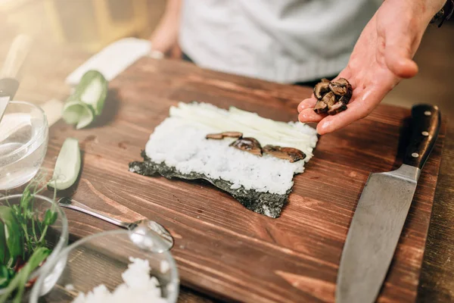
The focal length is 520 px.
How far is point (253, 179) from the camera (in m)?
0.583
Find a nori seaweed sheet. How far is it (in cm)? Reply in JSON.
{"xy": [240, 195], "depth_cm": 56.7}
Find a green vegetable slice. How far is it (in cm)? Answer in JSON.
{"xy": [86, 100], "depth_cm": 69.5}
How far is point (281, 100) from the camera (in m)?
0.713
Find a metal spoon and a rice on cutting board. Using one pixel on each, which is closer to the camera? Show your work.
Metal spoon: pixel (137, 227), depth ≈ 52.7 cm
Rice on cutting board: pixel (225, 158), depth ≈ 61.0 cm
Comparison: 52.7 < 61.0
Closer to the camera: metal spoon
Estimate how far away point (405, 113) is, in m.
0.681
